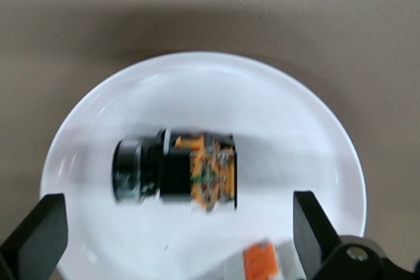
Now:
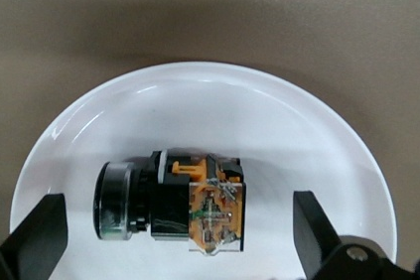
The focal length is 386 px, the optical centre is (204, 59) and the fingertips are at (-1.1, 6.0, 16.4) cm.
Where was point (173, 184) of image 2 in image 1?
[177, 155]
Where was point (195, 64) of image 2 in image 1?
[193, 54]
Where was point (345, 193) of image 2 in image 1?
[324, 165]
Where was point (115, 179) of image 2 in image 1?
[128, 153]
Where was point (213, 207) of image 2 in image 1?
[211, 172]
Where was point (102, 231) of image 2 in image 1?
[119, 197]
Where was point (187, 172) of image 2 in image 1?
[188, 145]
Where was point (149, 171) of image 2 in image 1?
[156, 144]
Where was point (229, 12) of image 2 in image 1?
[220, 13]
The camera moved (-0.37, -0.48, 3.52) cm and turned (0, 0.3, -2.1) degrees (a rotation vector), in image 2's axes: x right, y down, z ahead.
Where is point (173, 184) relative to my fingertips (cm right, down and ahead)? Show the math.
In image 1: (177, 155)
Lens distortion: small
With the camera's turn undone = (177, 155) rotated by (0, -0.3, 2.1) degrees = (171, 154)
Disparity in y = 154 - 184 = -30 px
Pixels from centre = 154 - 59 = 95 px
Depth = (focal length * move down - pixels from centre * move ahead) / disparity = (386 * (-0.48) - 95 * 3.52) / (-30) = (-185.28 - 334.4) / (-30) = -519.68 / (-30) = 17.3 cm
Right of the camera = (x - centre x) * depth / focal length = (173 - 204) * 17.3 / 386 = -1.4 cm
Down from the camera = (y - centre y) * depth / focal length = (184 - 59) * 17.3 / 386 = 5.6 cm
Offset = (right, down, depth) - fingertips = (-1.4, 5.6, 17.3) - (-1.1, 6.0, 16.4) = (-0.3, -0.4, 0.9) cm
Would closing now pinch that exact spot? maybe
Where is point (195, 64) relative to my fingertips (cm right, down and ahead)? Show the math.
In image 1: (193, 54)
Lens distortion: small, but the point shifts too little to triangulate reliably
Estimated depth: about 16.8 cm
Right of the camera = (x - centre x) * depth / focal length = (195 - 204) * 16.8 / 386 = -0.4 cm
Down from the camera = (y - centre y) * depth / focal length = (64 - 59) * 16.8 / 386 = 0.2 cm
Offset = (right, down, depth) - fingertips = (-0.4, 0.2, 16.8) - (-1.1, 6.0, 16.4) = (0.7, -5.8, 0.4) cm
Would closing now pinch that exact spot? no
